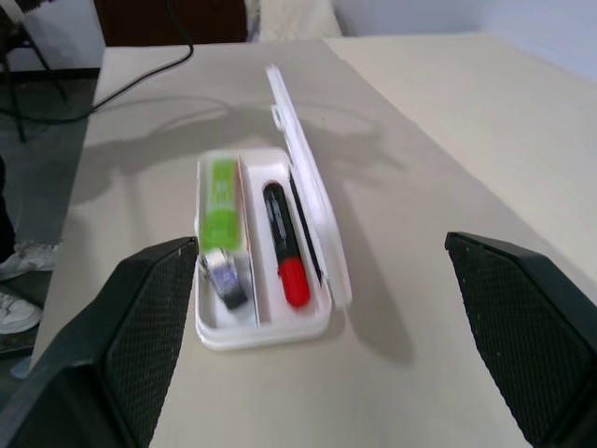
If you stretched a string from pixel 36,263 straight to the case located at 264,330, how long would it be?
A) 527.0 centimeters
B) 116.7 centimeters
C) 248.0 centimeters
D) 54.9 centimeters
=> B) 116.7 centimeters
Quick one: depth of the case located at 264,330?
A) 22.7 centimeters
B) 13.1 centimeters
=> A) 22.7 centimeters
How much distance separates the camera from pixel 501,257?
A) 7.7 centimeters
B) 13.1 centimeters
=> A) 7.7 centimeters
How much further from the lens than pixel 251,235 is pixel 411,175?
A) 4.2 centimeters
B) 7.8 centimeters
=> B) 7.8 centimeters
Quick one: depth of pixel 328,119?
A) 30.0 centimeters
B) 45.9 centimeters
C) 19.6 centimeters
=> B) 45.9 centimeters
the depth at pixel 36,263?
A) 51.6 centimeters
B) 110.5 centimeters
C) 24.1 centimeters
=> B) 110.5 centimeters
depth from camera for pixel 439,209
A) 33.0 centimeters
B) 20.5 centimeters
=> A) 33.0 centimeters
